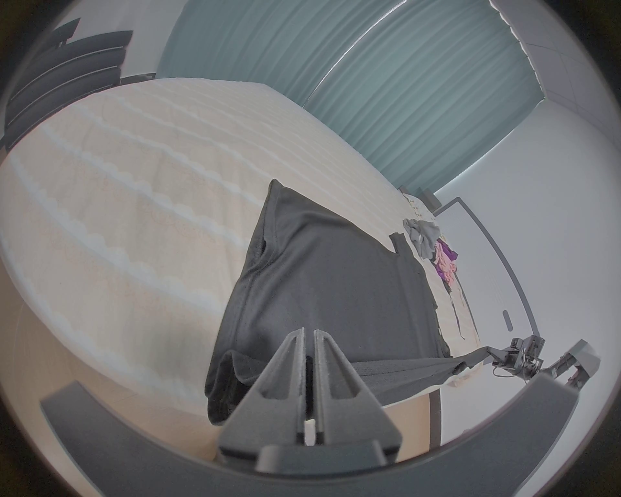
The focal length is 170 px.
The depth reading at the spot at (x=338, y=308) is 21.4 cm.
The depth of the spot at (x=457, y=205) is 138.4 cm.
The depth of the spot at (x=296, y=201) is 28.0 cm.
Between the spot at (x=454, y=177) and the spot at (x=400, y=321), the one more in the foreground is the spot at (x=400, y=321).
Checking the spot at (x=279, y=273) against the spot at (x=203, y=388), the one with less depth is the spot at (x=203, y=388).
